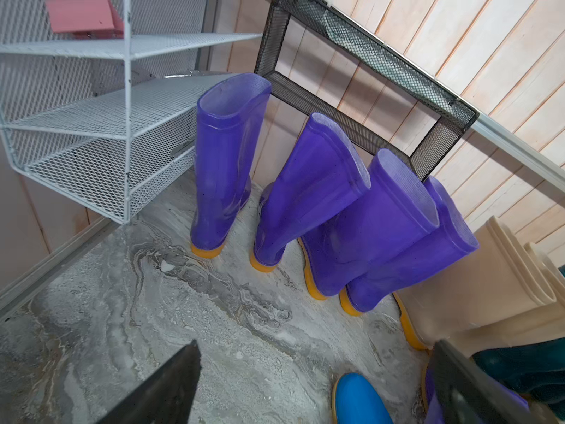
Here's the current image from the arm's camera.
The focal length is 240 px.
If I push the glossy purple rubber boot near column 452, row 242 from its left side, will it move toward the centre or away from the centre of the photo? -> away from the centre
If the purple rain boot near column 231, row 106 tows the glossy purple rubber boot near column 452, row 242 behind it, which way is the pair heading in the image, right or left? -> left
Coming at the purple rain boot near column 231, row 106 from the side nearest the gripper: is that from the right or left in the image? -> right
